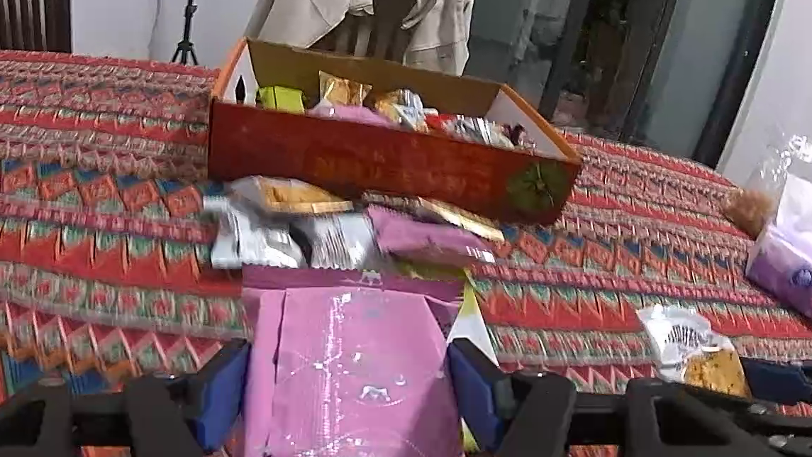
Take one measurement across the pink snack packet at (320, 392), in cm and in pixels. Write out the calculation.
Real size ~ 5.3 cm
Opposite edges: (245, 393), (452, 391)
Size in pixels = sqrt((452 - 245)**2 + (393 - 391)**2) = 207 px
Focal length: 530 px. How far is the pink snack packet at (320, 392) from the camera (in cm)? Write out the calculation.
Depth = focal length * real size / size in pixels = 530 * 5.3 / 207 = 13.6 cm
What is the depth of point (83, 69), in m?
0.606
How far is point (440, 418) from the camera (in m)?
0.123
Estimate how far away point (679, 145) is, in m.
2.434
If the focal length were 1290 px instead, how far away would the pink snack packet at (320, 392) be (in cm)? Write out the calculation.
Depth = focal length * real size / size in pixels = 1290 * 5.3 / 207 = 33.0 cm
